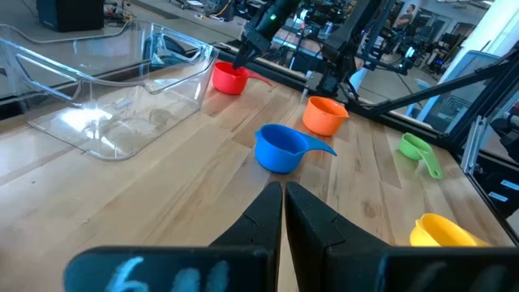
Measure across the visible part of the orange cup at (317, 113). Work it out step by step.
Actual size ~ 7.8 cm
Opposite edges: (305, 108), (341, 124)
Size in the image = sqrt((341 - 305)**2 + (124 - 108)**2) = 39 px
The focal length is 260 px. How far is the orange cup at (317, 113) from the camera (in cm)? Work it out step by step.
Depth = focal length * actual size / size in the image = 260 * 7.8 / 39 = 52.0 cm
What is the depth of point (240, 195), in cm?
33.2
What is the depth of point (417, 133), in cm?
71.6
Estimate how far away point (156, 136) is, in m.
0.381
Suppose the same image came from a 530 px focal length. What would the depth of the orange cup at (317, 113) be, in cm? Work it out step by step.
Depth = focal length * actual size / size in the image = 530 * 7.8 / 39 = 106.0 cm
